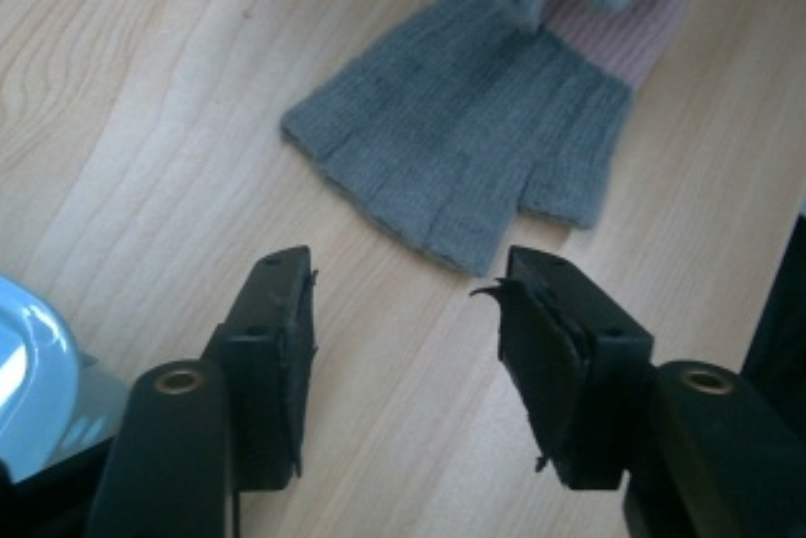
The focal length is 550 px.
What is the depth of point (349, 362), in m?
0.186
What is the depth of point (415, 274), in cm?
19.7
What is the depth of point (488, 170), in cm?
20.2
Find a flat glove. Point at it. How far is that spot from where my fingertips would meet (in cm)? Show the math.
Where the fingertips would meet: pixel (395, 279), depth ~ 10.8 cm
Flat glove: pixel (468, 140), depth ~ 20.4 cm
Ahead = object depth - fingertip depth = 20.4 - 10.8 = 9.6 cm
Right of the fingertips ~ 3.1 cm
Down from the fingertips ~ -5.6 cm
Total distance = sqrt(ahead**2 + right**2 + down**2) = sqrt(9.6**2 + 3.1**2 + (-5.6)**2) = 11.5 cm
